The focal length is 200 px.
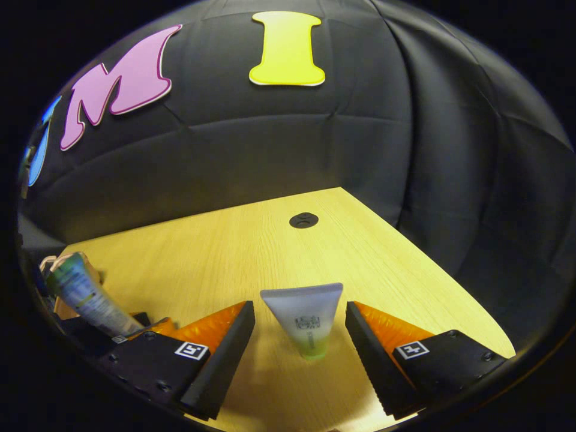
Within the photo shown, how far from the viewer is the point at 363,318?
10.5 cm

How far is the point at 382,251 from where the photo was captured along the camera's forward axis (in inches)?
9.95

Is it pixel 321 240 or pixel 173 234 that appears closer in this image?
pixel 321 240

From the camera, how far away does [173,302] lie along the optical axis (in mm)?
204

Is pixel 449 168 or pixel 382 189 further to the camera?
pixel 382 189

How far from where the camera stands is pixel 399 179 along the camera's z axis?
0.503 meters

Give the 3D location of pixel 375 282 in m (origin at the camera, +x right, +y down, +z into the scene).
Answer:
(0.105, 0.092, 0.203)

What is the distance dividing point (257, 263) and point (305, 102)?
0.361m

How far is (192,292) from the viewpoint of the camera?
22.1 cm

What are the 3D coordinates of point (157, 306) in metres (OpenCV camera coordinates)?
(-0.186, 0.141, 0.194)

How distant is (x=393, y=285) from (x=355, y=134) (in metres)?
0.380

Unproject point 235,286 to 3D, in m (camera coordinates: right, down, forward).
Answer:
(-0.069, 0.103, 0.228)

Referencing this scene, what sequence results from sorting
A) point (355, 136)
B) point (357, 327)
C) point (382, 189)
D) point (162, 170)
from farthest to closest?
1. point (382, 189)
2. point (355, 136)
3. point (162, 170)
4. point (357, 327)

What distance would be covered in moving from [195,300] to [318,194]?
366 millimetres

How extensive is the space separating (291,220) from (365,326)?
0.921ft

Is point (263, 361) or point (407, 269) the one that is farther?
point (407, 269)

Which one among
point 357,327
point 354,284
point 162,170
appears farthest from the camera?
point 162,170

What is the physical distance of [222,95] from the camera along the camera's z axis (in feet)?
0.941

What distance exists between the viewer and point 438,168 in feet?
1.285

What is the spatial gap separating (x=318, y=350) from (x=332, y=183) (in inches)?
16.88

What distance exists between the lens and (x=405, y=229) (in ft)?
1.808

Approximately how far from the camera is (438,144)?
1.185 feet

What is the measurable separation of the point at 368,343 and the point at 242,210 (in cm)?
39.1
